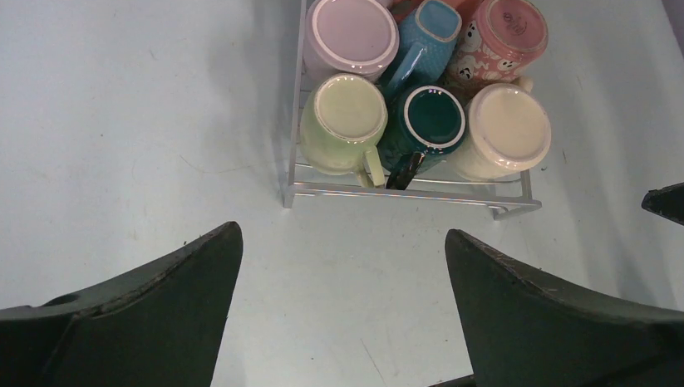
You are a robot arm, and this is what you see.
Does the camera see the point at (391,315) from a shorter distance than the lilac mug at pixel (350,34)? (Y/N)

N

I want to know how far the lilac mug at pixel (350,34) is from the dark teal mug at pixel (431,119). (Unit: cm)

12 cm

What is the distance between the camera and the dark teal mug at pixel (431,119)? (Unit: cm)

37 cm

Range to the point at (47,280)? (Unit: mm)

384 mm

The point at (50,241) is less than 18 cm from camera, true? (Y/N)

N

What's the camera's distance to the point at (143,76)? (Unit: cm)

45 cm

